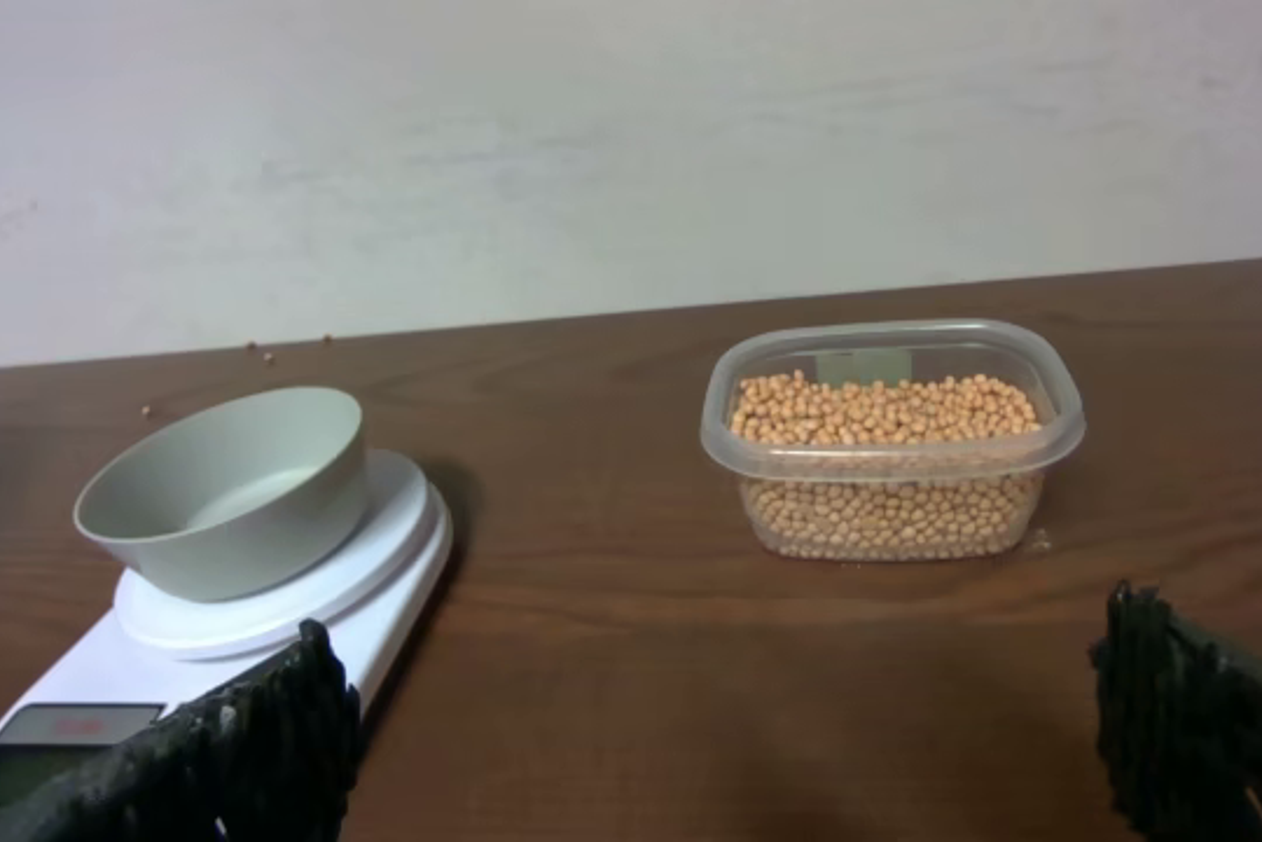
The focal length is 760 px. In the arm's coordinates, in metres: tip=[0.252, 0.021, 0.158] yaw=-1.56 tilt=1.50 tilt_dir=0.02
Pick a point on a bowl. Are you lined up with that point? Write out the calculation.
Bowl: pixel (260, 515)
Spot straight below the gripper: below the image
Error right in the image ≈ -0.187 m
Error up in the image ≈ 0.175 m
Image right, in the arm's axes = (cos(yaw), sin(yaw)) = (cos(-1.56), sin(-1.56)) = (0.011, -1.000)
Image up, in the arm's axes = (-sin(yaw), cos(yaw)) = (1.000, 0.011)
Move = error right × image right + error up × image up = -0.187 × (0.011, -1.000) + 0.175 × (1.000, 0.011) = (0.173, 0.189) m
Goal = tip + move = (0.252, 0.021) + (0.173, 0.189) = (0.425, 0.210) m
Distance to move = √(0.173² + 0.189²) = 0.256 m
Lined up (within 0.02 m)? 0.256 ≥ 0.02, so no
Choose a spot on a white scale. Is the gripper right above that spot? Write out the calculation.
White scale: pixel (167, 646)
Spot straight below the gripper: below the image
Error right in the image ≈ -0.239 m
Error up in the image ≈ 0.158 m
Image right, in the arm's axes = (cos(yaw), sin(yaw)) = (cos(-1.56), sin(-1.56)) = (0.011, -1.000)
Image up, in the arm's axes = (-sin(yaw), cos(yaw)) = (1.000, 0.011)
Move = error right × image right + error up × image up = -0.239 × (0.011, -1.000) + 0.158 × (1.000, 0.011) = (0.155, 0.241) m
Goal = tip + move = (0.252, 0.021) + (0.155, 0.241) = (0.407, 0.262) m
Distance to move = √(0.155² + 0.241²) = 0.287 m
Lined up (within 0.02 m)? 0.287 ≥ 0.02, so no
